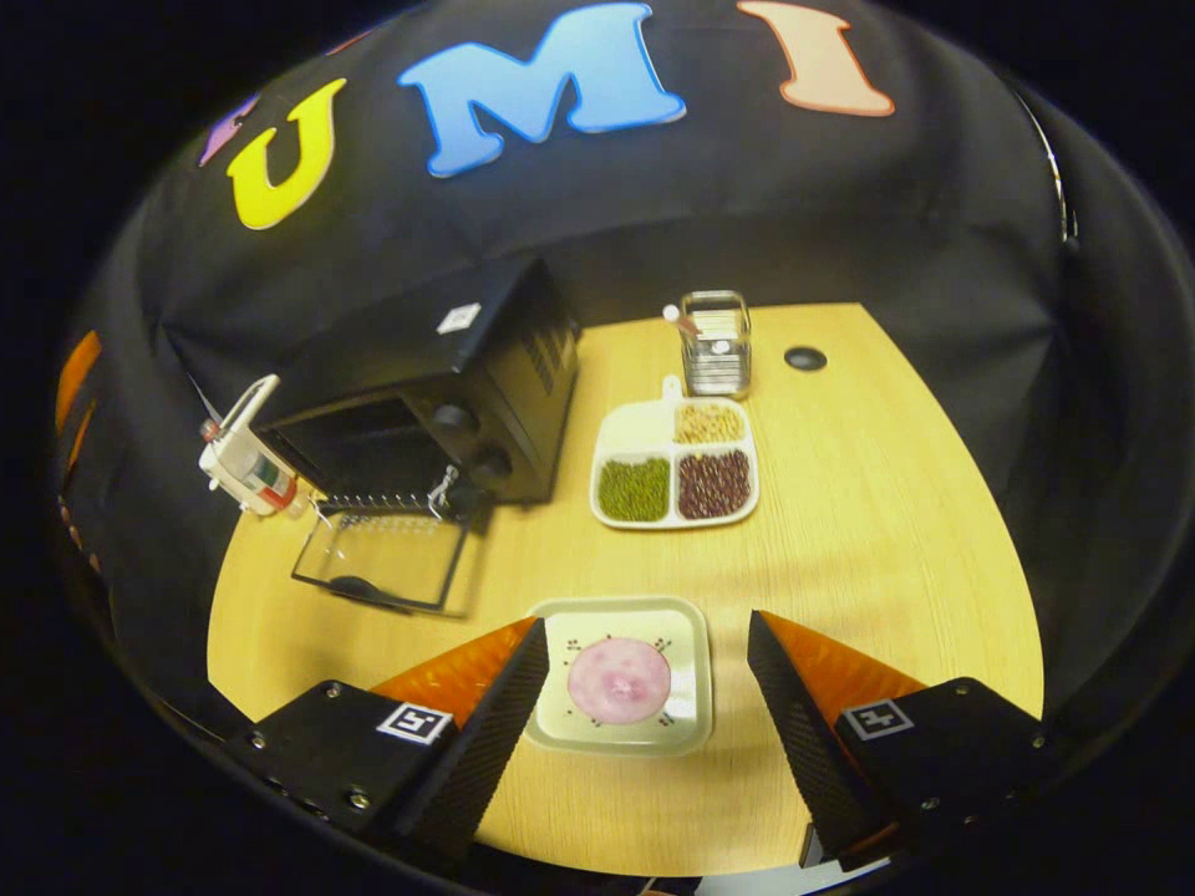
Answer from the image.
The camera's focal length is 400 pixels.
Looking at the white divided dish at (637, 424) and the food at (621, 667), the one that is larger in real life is the white divided dish.
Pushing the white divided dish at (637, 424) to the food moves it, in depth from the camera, closer
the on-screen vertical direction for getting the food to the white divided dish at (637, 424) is up
